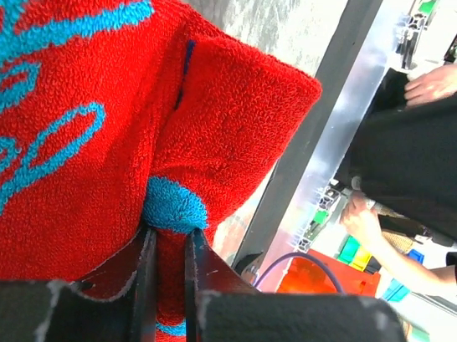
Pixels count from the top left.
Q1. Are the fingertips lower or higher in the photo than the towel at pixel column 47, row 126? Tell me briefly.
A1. In the photo, the fingertips appear lower than the towel at pixel column 47, row 126.

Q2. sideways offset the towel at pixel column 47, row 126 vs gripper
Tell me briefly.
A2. 3.1 cm to the left, roughly.

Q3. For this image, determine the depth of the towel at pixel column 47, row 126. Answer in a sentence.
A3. The depth is 8.5 cm.

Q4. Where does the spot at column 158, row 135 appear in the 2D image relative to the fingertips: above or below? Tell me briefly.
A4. In the 2D image, the spot at column 158, row 135 is above the fingertips.

